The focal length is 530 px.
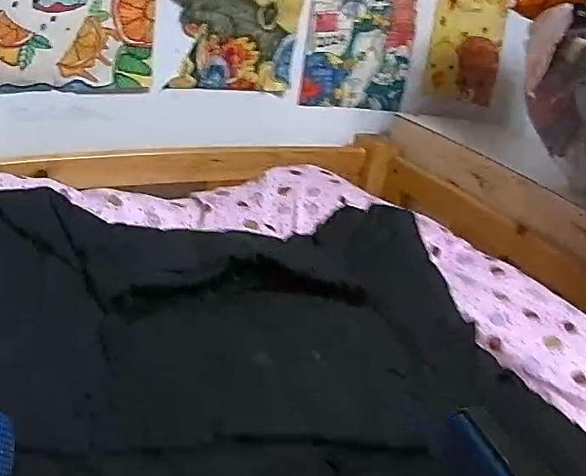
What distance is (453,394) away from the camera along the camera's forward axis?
1.408 ft

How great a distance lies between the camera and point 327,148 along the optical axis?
3.166ft

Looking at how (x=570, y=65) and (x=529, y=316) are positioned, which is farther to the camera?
(x=570, y=65)

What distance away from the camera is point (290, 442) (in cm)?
33.9

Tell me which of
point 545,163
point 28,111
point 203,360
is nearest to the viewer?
point 203,360

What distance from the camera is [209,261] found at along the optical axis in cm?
43.3

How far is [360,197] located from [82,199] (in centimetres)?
38.3

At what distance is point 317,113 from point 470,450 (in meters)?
0.940

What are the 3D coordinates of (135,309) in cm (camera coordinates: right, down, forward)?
(-12.3, 5.6, 39.6)

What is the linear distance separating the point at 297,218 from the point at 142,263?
0.294 m

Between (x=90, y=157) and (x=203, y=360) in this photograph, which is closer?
(x=203, y=360)

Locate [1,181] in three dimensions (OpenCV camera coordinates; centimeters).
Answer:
(-31.7, -6.5, 51.0)

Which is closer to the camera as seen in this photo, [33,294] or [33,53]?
[33,294]

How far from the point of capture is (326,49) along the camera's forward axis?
93.9 cm

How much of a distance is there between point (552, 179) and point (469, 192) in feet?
0.511

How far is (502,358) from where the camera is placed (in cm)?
49.6

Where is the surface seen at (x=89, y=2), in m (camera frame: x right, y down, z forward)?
(-0.296, -0.360, 0.691)

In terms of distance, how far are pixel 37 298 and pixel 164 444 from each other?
0.535 feet

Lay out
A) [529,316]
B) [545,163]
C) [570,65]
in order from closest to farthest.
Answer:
[529,316]
[570,65]
[545,163]

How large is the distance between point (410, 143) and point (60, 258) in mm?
741

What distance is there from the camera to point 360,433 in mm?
358

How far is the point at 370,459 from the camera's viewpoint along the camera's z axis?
0.353m

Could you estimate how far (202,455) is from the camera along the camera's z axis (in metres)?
0.317
